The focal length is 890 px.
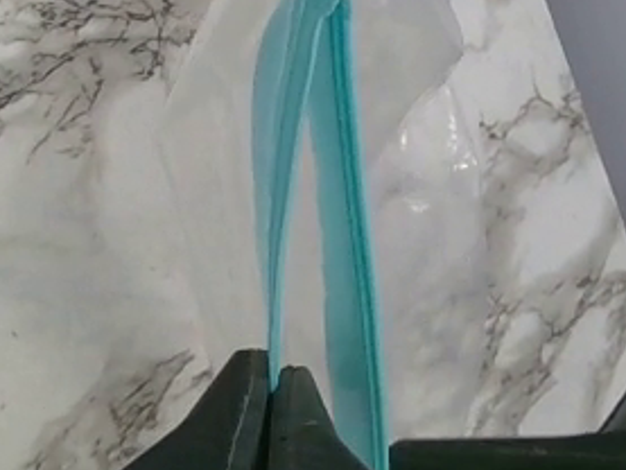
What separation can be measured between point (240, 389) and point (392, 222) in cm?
29.3

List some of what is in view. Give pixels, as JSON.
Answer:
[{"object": "zipper", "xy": [322, 129]}]

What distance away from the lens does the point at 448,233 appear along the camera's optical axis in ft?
1.44

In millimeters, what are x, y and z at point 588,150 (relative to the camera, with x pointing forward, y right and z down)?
(523, 162, -49)

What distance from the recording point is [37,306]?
0.981 ft

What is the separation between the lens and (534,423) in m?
0.48

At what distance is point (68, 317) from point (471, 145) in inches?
9.14

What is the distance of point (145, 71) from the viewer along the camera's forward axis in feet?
1.08

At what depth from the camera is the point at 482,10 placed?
46.1cm

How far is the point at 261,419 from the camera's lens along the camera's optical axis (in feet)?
0.37

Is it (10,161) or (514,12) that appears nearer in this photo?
(10,161)

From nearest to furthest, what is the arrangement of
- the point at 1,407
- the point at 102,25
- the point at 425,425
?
the point at 1,407, the point at 102,25, the point at 425,425

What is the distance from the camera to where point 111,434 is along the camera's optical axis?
0.32 meters

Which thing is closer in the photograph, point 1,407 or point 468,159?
point 1,407

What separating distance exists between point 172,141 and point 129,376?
8.9 centimetres

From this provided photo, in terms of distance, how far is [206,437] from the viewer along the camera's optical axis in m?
0.10

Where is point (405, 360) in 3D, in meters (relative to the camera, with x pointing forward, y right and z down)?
(0.416, 0.044, 0.059)

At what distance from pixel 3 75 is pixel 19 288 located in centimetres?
7.1
